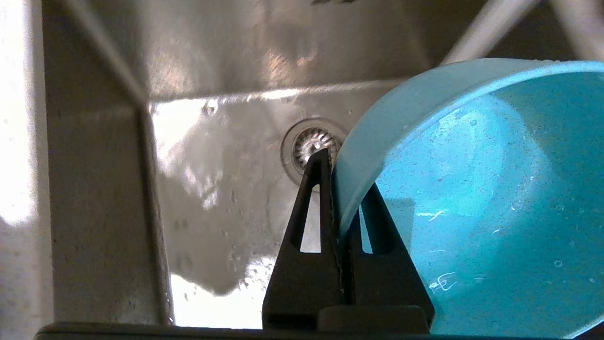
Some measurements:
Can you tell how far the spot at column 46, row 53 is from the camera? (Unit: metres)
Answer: Depth: 0.215m.
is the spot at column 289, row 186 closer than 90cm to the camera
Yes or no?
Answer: yes
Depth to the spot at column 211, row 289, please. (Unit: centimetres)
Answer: Its depth is about 37.6cm.
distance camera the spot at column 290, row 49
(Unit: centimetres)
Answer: About 37.6cm from the camera.
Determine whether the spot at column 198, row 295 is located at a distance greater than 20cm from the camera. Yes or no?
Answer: yes
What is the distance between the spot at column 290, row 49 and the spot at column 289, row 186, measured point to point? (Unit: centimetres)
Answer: ~17.8cm
